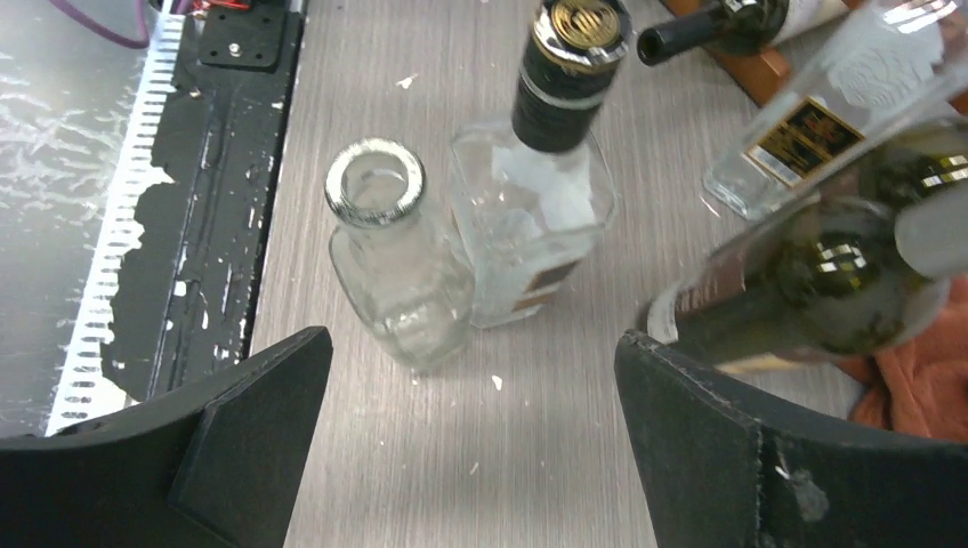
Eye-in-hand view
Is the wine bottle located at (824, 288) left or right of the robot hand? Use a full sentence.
From the hand's current position, the wine bottle located at (824, 288) is to the right.
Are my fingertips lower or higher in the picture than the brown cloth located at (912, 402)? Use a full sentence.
The fingertips are higher in the picture.
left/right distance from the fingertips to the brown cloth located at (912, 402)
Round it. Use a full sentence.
For the fingers to line up with the brown cloth located at (912, 402), the hand should shift 31 centimeters to the right.
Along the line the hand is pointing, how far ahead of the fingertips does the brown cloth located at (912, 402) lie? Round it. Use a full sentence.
Moving straight along its axis, the tool tip reaches the level of the brown cloth located at (912, 402) after 7 centimeters.
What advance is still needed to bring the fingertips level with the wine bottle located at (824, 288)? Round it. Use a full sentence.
Along where the gripper points, the separation between its tips and the wine bottle located at (824, 288) is 5 centimeters.
